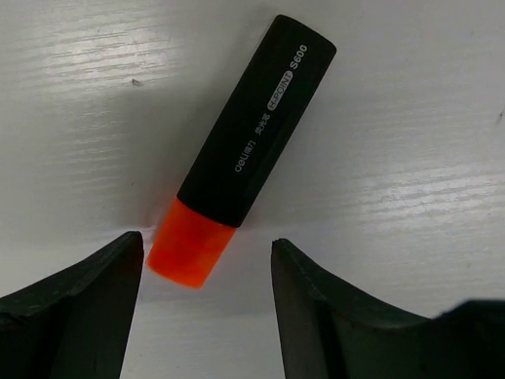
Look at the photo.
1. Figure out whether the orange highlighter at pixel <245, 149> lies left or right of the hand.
right
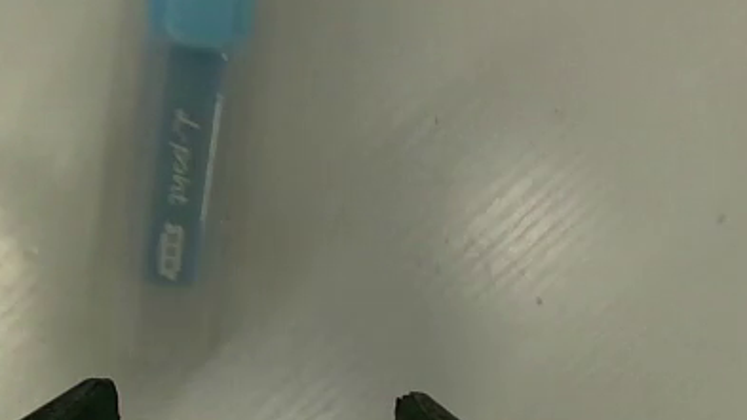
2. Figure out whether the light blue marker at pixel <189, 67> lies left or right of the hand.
left
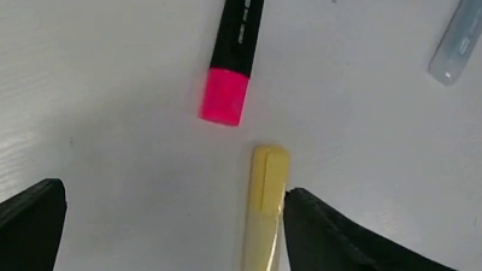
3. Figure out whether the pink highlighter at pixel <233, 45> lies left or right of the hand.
right
